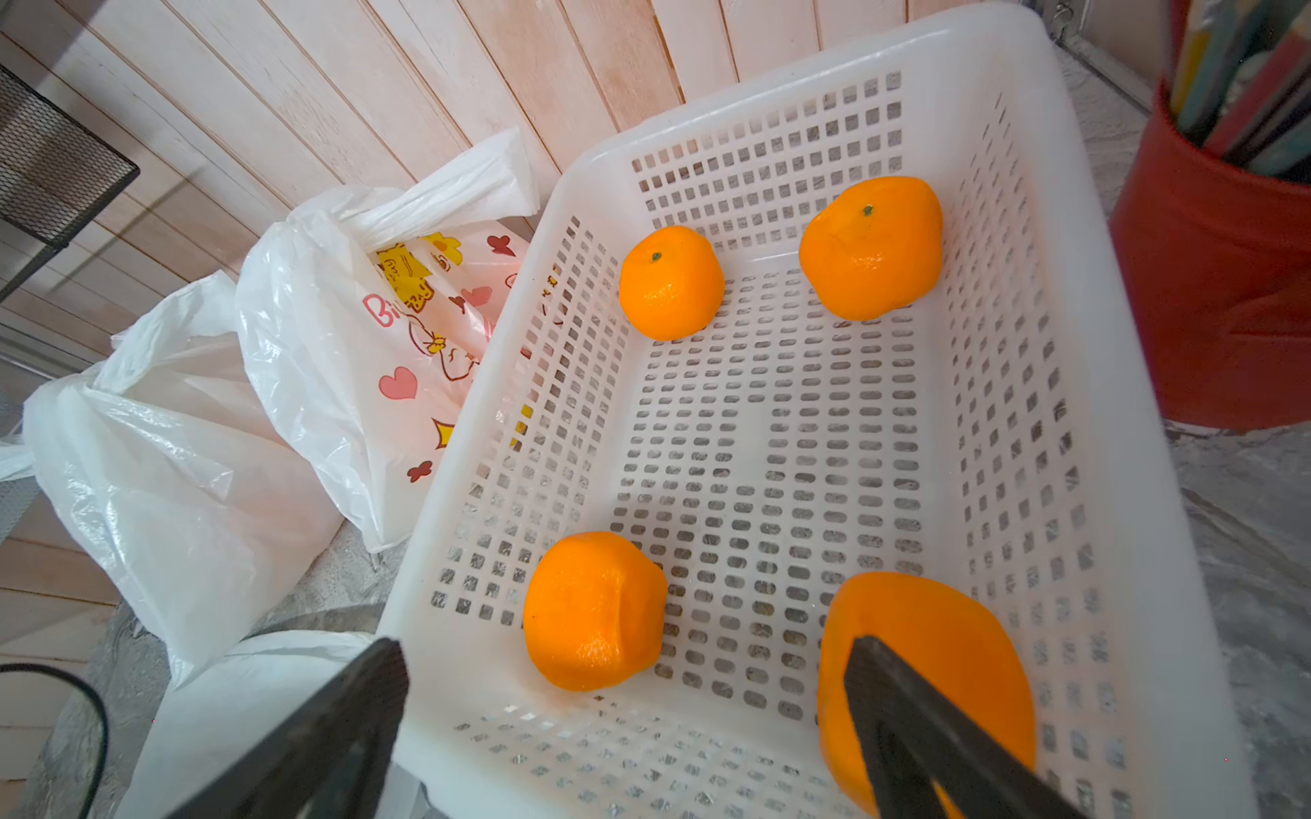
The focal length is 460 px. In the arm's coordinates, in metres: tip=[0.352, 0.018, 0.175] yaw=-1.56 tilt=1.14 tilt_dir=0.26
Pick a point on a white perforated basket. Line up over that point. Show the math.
White perforated basket: pixel (744, 108)
Going straight down, the gripper lands at: (794, 711)
Gap right in the image: about 0.048 m (measured in the arm's xy plane; from this camera angle, the point appears left of the landing spot)
Gap up in the image: about 0.288 m
Image right, in the arm's axes = (cos(yaw), sin(yaw)) = (cos(-1.56), sin(-1.56)) = (0.011, -1.000)
Image up, in the arm's axes = (-sin(yaw), cos(yaw)) = (1.000, 0.011)
Move = gap right * image right + gap up * image up = 0.048 * (0.011, -1.000) + 0.288 * (1.000, 0.011) = (0.289, -0.045) m
Target = tip + move = (0.352, 0.018) + (0.289, -0.045) = (0.641, -0.027) m
Distance to move = sqrt(0.289^2 + (-0.045)^2) = 0.292 m
Lined up already (within 0.02 m)? 0.292 >= 0.02, so no
